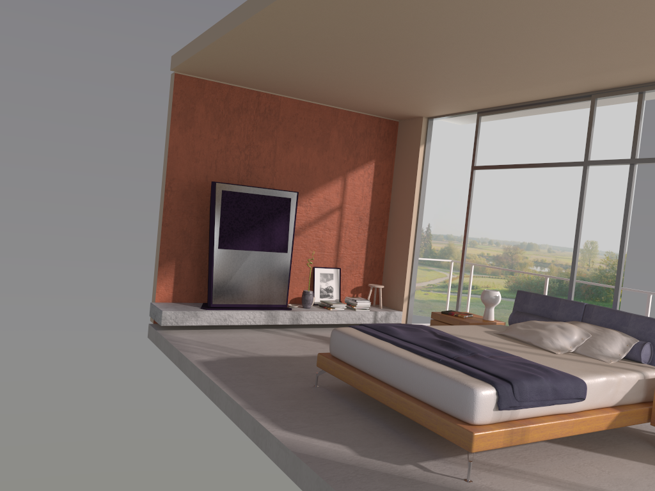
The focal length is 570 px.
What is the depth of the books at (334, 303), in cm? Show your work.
Edge pixels: (319, 302), (346, 304)
True size ≈ 37.6 cm
Size in pixels = √((346 − 319)² + (304 − 302)²) = 27 px
Distance from the camera = focal length × true size / size in pixels = 570 × 37.6 / 27 = 793.8 cm
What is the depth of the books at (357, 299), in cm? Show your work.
Edge pixels: (344, 299), (369, 300)
True size ≈ 36.3 cm
Size in pixels = √((369 − 344)² + (300 − 299)²) = 25 px
Distance from the camera = focal length × true size / size in pixels = 570 × 36.3 / 25 = 827.6 cm
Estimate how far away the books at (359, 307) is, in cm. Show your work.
Edge pixels: (346, 306), (369, 308)
True size ≈ 34.4 cm
Size in pixels = √((369 − 346)² + (308 − 306)²) = 23 px
Distance from the camera = focal length × true size / size in pixels = 570 × 34.4 / 23 = 852.5 cm
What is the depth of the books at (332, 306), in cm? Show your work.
Edge pixels: (319, 306), (346, 307)
True size ≈ 39.0 cm
Size in pixels = √((346 − 319)² + (307 − 306)²) = 27 px
Distance from the camera = focal length × true size / size in pixels = 570 × 39.0 / 27 = 823.3 cm
